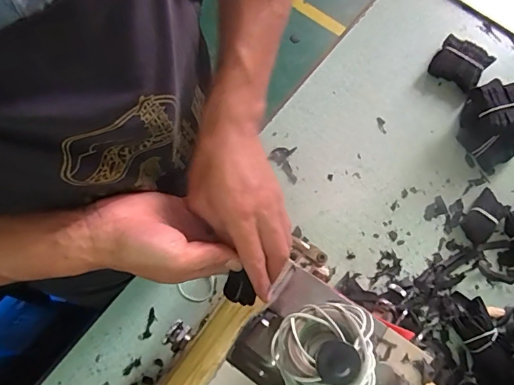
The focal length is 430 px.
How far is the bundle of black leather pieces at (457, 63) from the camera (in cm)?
65.7
